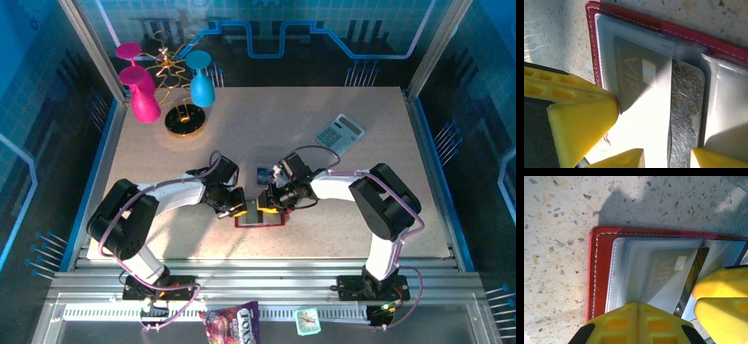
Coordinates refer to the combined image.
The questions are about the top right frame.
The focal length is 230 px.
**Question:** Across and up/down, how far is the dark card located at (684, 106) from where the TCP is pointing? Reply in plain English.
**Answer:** That's 0.2 inches to the right and 0.8 inches up.

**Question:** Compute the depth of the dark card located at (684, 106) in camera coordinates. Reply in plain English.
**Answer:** The camera is 3.5 inches from the dark card located at (684, 106).

